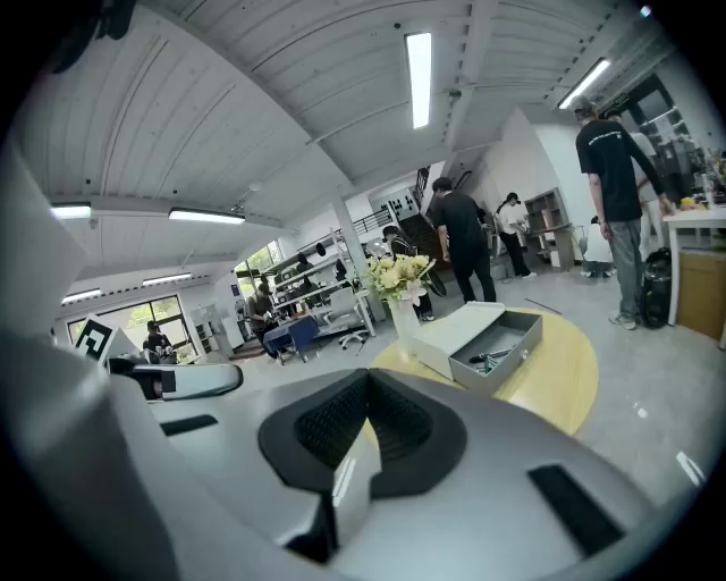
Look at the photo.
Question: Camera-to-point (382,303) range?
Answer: From the look of it, point (382,303) is 3532mm from the camera.

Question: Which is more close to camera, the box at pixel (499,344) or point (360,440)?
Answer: Of the two, the box at pixel (499,344) and point (360,440), the one nearest the camera is the box at pixel (499,344).

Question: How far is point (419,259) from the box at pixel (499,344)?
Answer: distance from point (419,259) to the box at pixel (499,344) is roughly 307mm

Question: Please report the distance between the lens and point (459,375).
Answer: The camera is separated from point (459,375) by 292mm.

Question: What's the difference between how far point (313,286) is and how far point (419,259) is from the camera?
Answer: The distance from the camera to point (313,286) exceeds that to point (419,259) by 2798mm.

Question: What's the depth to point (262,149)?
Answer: The camera sees point (262,149) at a depth of 1520mm.

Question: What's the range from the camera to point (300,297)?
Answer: The camera's distance to point (300,297) comes out to 3178mm.

